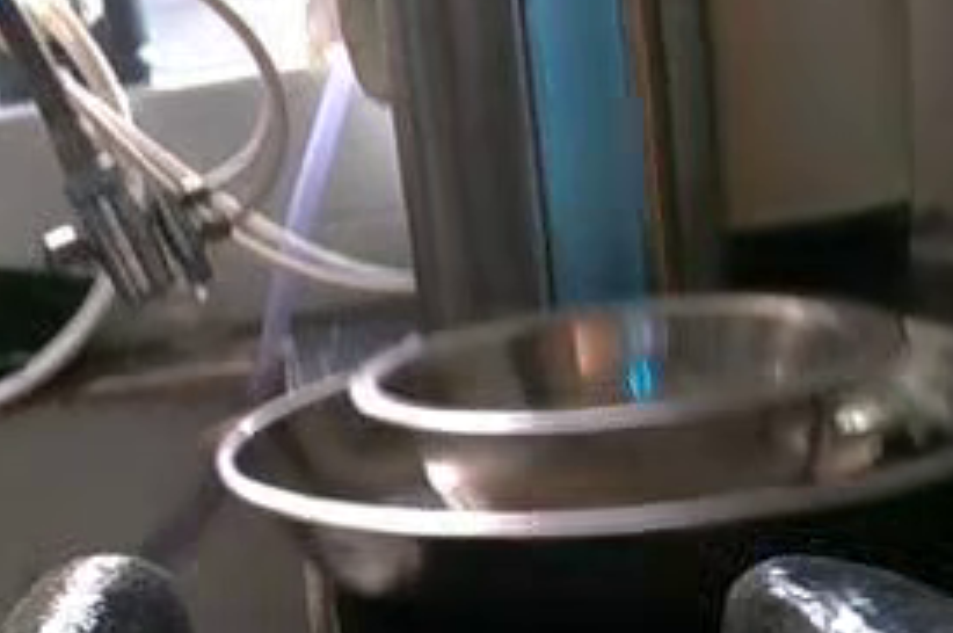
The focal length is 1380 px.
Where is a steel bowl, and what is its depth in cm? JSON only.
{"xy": [746, 353], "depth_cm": 34.5}
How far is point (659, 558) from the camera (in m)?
0.244
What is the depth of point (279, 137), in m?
0.569
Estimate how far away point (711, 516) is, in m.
0.237
